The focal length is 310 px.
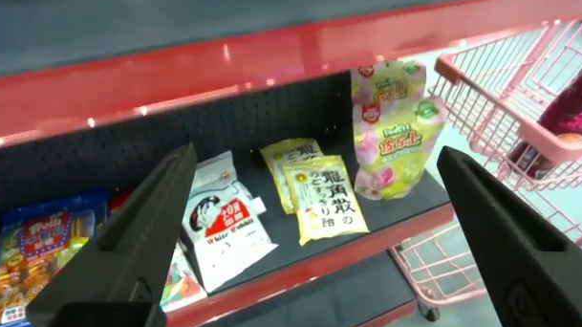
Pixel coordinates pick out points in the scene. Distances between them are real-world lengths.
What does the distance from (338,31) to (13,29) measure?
258 millimetres

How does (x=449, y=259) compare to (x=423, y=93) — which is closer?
(x=423, y=93)

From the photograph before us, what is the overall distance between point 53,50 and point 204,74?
0.103 meters

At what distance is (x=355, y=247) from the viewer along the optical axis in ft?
1.894

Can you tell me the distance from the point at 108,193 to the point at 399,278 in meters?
0.801

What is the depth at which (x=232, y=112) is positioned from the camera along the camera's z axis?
2.089 ft

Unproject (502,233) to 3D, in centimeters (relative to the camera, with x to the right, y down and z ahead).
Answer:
(6.1, 2.0, 8.9)

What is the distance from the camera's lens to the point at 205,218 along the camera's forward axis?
1.822 feet

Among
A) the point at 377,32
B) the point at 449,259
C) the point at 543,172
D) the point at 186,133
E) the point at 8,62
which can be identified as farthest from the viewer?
the point at 449,259

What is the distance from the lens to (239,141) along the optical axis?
69.6 cm

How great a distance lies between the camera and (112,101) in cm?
22.0

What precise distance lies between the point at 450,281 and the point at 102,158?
3.427ft

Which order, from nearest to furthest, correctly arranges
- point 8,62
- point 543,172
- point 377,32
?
1. point 8,62
2. point 377,32
3. point 543,172

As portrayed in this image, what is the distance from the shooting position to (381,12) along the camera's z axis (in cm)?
26.5

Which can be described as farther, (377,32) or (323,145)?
(323,145)

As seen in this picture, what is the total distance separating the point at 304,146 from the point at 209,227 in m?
0.285

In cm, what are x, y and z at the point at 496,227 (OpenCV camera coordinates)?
(6.1, 1.9, 9.2)

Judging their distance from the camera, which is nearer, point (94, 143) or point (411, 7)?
point (411, 7)

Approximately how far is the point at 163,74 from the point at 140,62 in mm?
16

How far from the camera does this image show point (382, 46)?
0.895 ft

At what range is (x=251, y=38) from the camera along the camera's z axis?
237mm

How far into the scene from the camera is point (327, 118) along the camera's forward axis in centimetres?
74.7

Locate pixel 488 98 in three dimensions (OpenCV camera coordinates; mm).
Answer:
(324, -106, 512)
